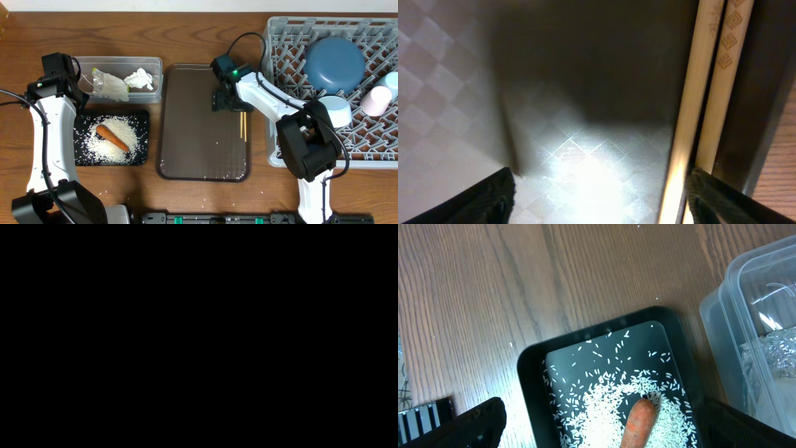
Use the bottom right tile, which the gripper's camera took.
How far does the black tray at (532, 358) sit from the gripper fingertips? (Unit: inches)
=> 6.9 in.
